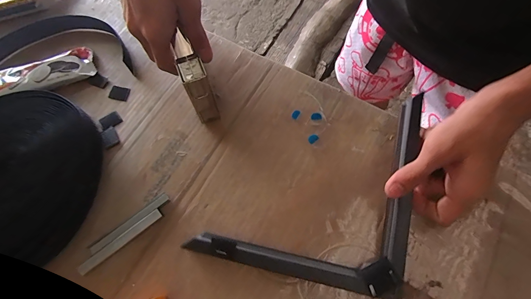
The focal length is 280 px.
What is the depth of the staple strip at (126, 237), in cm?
28.3
